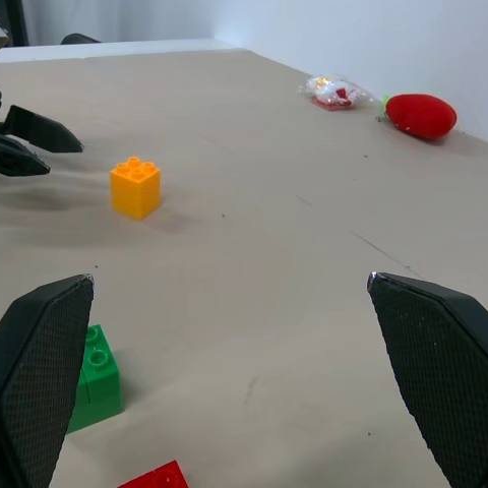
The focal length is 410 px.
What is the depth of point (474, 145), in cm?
55.6
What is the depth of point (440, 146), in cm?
54.6
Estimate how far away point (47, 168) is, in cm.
30.3
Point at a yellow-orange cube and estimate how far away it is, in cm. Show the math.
Pixel: (133, 178)
Edge pixels: (135, 157), (135, 218)
Apparent span = 218 − 157 = 61 px
Physical span ≈ 5.0 cm
Distance from the camera = focal length × physical span ÷ apparent span = 410 × 5.0 ÷ 61 = 33.6 cm
